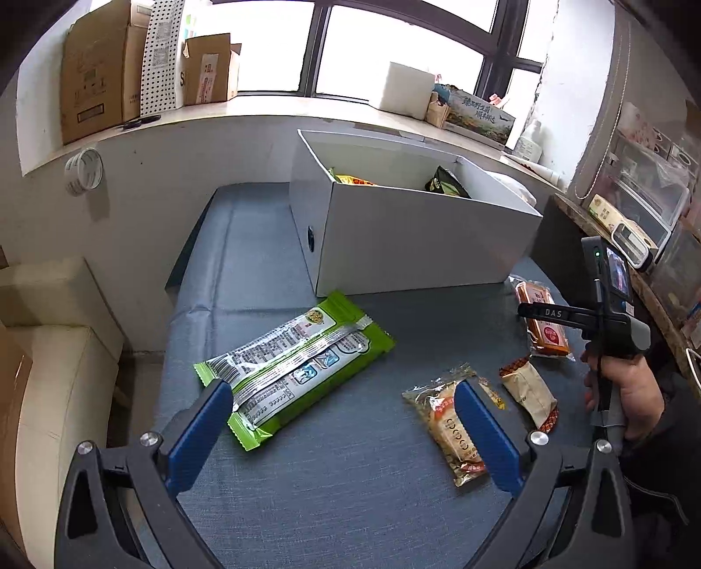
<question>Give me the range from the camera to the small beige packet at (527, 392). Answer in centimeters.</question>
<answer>20.8 centimeters</answer>
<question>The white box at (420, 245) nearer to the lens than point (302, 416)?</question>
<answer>No</answer>
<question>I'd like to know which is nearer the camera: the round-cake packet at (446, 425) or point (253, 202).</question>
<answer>The round-cake packet at (446, 425)</answer>
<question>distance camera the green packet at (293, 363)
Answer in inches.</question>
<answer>7.7 inches</answer>
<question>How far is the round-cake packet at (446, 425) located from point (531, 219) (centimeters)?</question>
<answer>26.6 centimeters</answer>
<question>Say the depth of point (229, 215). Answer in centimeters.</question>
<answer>34.9 centimeters</answer>
